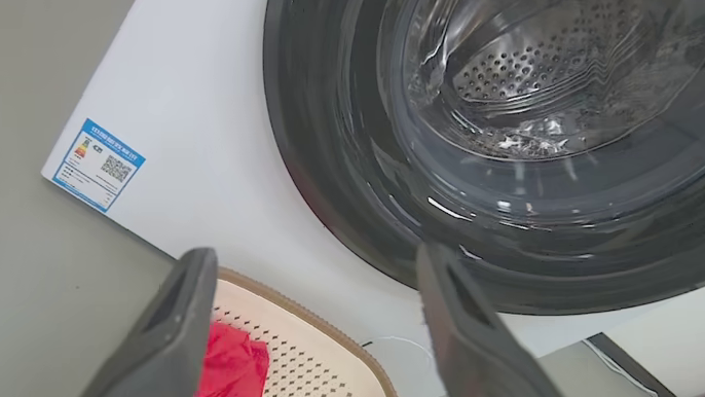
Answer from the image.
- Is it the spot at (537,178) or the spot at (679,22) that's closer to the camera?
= spot at (679,22)
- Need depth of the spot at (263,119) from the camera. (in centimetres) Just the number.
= 46
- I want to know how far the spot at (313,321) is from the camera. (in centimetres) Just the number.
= 56
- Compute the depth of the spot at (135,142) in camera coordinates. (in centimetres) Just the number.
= 50
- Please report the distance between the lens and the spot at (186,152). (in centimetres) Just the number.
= 50
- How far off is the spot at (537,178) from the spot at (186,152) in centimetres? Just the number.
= 35
